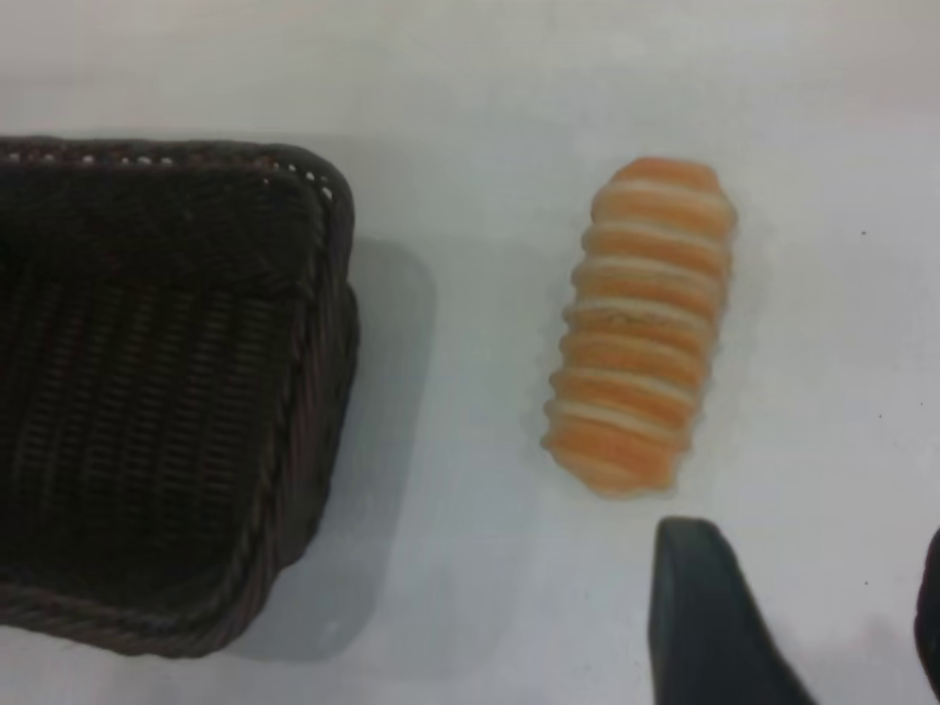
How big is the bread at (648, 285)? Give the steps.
True span ≈ 14.7 cm
Edges: (600, 491), (678, 160)
Apparent span = √((678 − 600)² + (491 − 160)²) = 340 px
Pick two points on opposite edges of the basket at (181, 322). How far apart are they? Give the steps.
True span ≈ 20.1 cm
Edges: (179, 143), (179, 655)
Apparent span = 655 − 143 = 512 px
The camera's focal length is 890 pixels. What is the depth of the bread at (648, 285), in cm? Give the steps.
Depth = focal length × true span / apparent span = 890 × 14.7 / 340 = 38.5 cm
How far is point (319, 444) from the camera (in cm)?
35.0
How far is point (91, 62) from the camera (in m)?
0.553
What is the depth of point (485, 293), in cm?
42.7
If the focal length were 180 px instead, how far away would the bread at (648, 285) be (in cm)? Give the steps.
Depth = focal length × true span / apparent span = 180 × 14.7 / 340 = 7.8 cm
